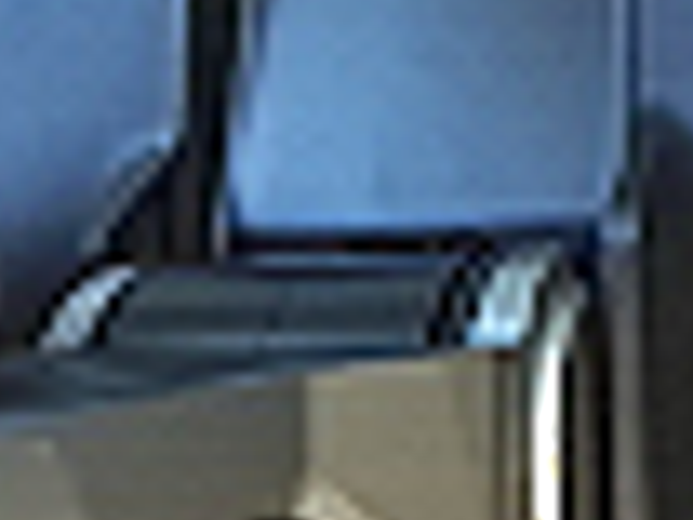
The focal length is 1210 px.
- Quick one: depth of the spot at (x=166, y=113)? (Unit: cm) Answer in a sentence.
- That's 51.6 centimetres.
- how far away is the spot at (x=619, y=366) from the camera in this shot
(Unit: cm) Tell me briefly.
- Somewhere near 36.3 centimetres.
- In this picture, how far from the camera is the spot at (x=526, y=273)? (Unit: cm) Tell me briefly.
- Looks like 35.5 centimetres.
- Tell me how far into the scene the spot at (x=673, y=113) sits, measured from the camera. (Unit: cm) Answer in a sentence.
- I'd estimate 40.4 centimetres.
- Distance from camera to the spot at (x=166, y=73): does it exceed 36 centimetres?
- yes
